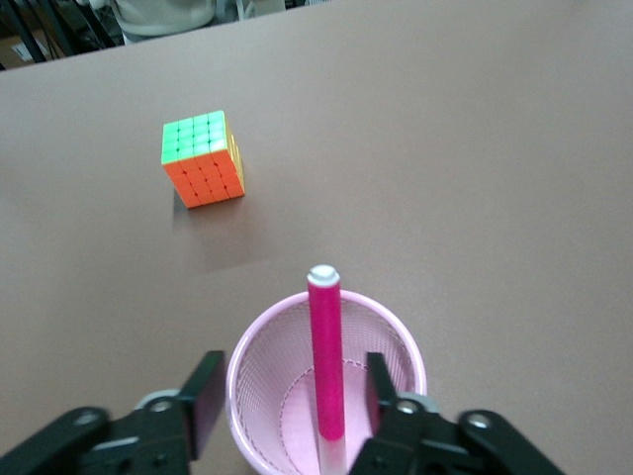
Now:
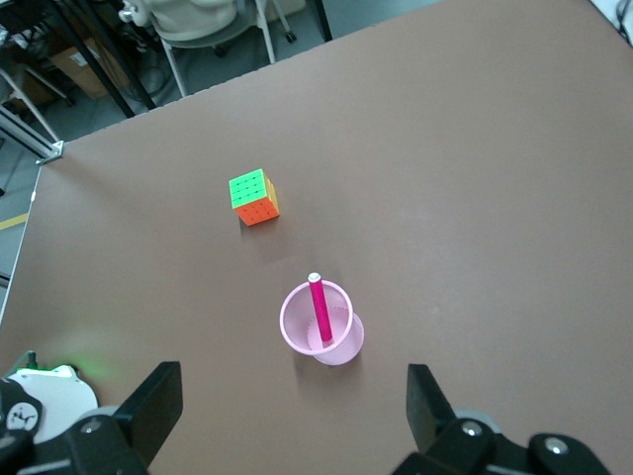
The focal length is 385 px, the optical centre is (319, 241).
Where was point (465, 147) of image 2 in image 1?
[548, 117]
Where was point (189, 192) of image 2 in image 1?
[99, 155]
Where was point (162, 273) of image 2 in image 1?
[15, 277]
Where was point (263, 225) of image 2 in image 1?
[214, 208]
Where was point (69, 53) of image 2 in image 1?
[11, 43]
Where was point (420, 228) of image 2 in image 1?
[495, 225]
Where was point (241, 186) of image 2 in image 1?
[184, 133]
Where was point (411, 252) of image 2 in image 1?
[484, 265]
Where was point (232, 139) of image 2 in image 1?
[184, 92]
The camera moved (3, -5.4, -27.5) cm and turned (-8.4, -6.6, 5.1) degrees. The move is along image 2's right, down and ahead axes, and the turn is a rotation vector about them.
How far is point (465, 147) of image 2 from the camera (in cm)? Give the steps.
In image 1: (548, 117)
Lens distortion: small
Corrected for the turn = (548, 117) rotated by (8.4, 6.6, -5.1) degrees = (615, 12)
Shift in x = 615 - 465 = 150 px
Pixels from centre = 615 - 319 = 296 px
Depth = (focal length * move right - pixels from centre * move ahead) / shift = (385 * 3 - 296 * (-27.5)) / 150 = (1155 - (-8140)) / 150 = 9295 / 150 = 62.0 cm
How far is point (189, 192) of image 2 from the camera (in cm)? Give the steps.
In image 1: (99, 155)
Lens distortion: small
Corrected for the turn = (99, 155) rotated by (8.4, 6.6, -5.1) degrees = (138, 118)
Shift in y = 118 - 192 = -74 px
Pixels from centre = 118 - 241 = -123 px
Depth = (focal length * move down - pixels from centre * move ahead) / shift = (385 * (-5.4) - (-123) * (-27.5)) / (-74) = (-2079 - 3382.5) / (-74) = -5461.5 / (-74) = 73.8 cm
